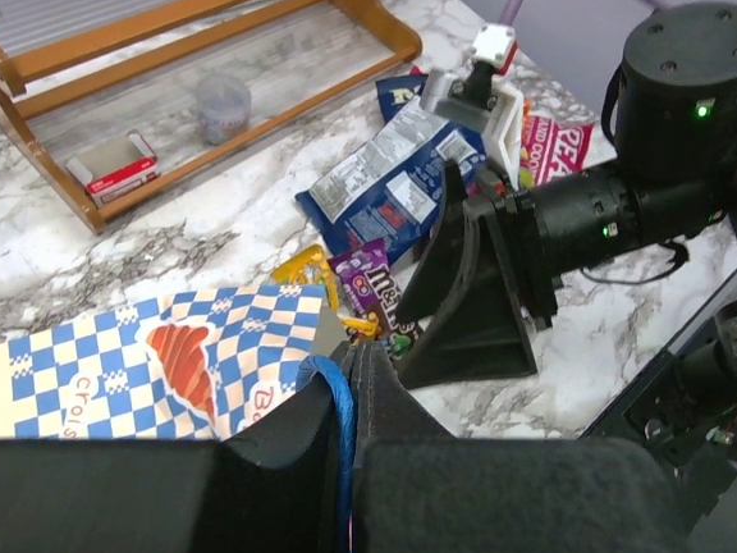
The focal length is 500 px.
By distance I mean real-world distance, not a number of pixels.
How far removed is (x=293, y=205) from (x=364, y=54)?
291 mm

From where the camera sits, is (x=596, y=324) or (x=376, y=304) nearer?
(x=376, y=304)

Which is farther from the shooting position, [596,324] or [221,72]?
[221,72]

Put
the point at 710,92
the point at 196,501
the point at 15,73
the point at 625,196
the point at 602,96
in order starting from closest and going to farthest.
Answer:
the point at 196,501
the point at 710,92
the point at 625,196
the point at 15,73
the point at 602,96

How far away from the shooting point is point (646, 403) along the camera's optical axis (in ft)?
1.642

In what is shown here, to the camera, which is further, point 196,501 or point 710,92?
point 710,92

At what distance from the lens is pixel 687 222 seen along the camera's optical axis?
268mm

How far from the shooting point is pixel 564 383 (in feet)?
1.661

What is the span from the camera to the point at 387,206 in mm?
519

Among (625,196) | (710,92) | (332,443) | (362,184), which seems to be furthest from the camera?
(362,184)

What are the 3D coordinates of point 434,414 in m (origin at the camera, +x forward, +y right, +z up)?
(0.467, 0.062, -0.129)

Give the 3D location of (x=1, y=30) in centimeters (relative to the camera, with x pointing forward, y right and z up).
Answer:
(41.6, -29.7, 19.9)

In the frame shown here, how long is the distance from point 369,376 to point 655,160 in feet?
0.679

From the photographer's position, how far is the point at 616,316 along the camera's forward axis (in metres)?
0.560

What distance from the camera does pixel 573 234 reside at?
272mm

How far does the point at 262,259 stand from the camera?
1.711 feet

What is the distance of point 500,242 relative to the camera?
0.809 feet

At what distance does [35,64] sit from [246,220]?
0.220 m

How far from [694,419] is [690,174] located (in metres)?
0.368

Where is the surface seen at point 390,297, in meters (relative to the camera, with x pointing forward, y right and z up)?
(0.485, 0.022, -0.021)

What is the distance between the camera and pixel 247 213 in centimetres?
54.7

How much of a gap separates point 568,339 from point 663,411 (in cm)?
11.6

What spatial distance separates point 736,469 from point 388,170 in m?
0.463
